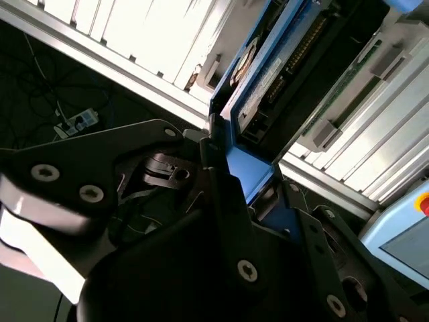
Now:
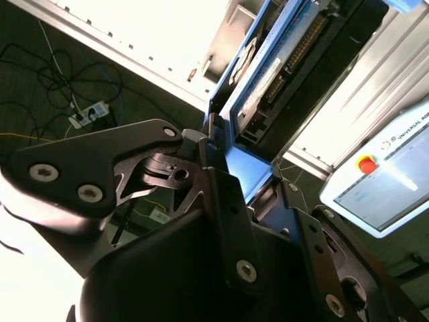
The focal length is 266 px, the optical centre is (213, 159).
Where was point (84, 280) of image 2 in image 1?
on the gripper
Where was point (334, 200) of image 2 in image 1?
[379, 247]
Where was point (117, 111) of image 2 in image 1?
[107, 119]
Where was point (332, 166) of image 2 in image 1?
[377, 201]
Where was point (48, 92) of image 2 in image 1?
[30, 99]
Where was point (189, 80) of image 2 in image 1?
[187, 90]
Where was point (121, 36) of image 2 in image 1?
[89, 28]
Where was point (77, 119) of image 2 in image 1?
[63, 128]
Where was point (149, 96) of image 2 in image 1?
[142, 103]
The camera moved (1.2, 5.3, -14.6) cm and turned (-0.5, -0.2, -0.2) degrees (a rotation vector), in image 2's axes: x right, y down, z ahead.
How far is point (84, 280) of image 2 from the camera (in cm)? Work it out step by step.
In image 1: it moves with the camera, so can't triangulate
Depth by eye ≈ 5.8 cm
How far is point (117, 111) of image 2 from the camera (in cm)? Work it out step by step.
In image 1: (107, 119)
Lens distortion: small
Without the rotation = (107, 119) rotated by (0.5, 0.2, 0.2) degrees = (108, 116)
Disparity in x = 108 - 117 = -9 px, too small to triangulate
Depth by eye ≈ 142.0 cm
